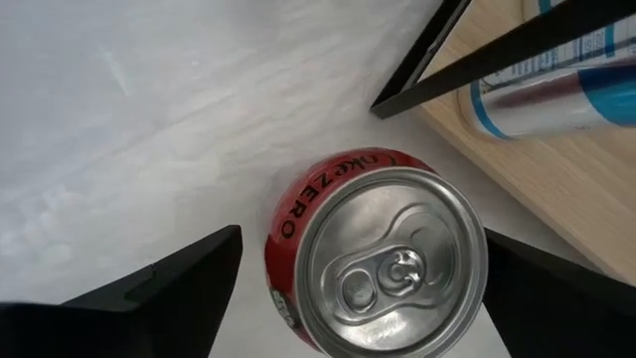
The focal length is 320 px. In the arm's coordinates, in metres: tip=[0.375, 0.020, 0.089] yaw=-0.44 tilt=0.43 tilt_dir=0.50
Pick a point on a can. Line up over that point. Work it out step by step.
Can: at (376, 253)
Going straight down, the gripper lands at: (350, 238)
Offset right in the image ~ -0.004 m
Offset up in the image ~ 0.001 m
Image right, in the arm's axes = (cos(yaw), sin(yaw)) = (cos(-0.44), sin(-0.44)) = (0.905, -0.426)
Image up, in the arm's axes = (-sin(yaw), cos(yaw)) = (0.426, 0.905)
Move = offset right * image right + offset up * image up = -0.004 * (0.905, -0.426) + 0.001 * (0.426, 0.905) = (-0.003, 0.003) m
Target = tip + move = (0.375, 0.020) + (-0.003, 0.003) = (0.372, 0.023) m
Distance to move = sqrt((-0.003)**2 + 0.003**2) = 0.004 m
Lined up before moving (within 0.02 m)? 0.004 < 0.02, so yes
